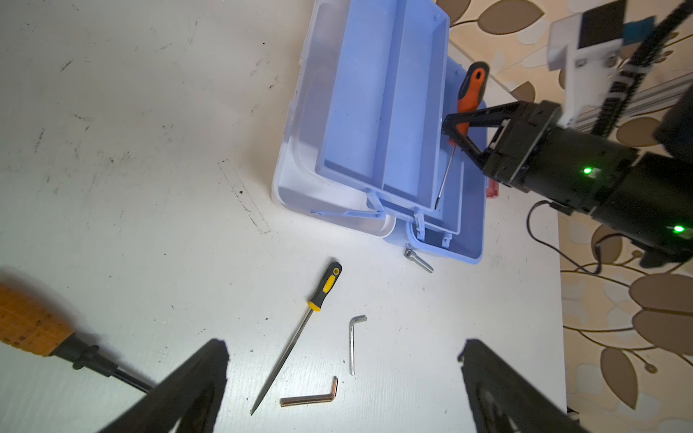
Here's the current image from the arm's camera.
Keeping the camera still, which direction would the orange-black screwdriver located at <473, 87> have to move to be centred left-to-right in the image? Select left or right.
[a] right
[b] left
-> [b]
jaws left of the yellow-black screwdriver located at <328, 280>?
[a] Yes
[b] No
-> [b]
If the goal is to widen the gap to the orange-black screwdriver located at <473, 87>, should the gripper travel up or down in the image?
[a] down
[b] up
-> [a]
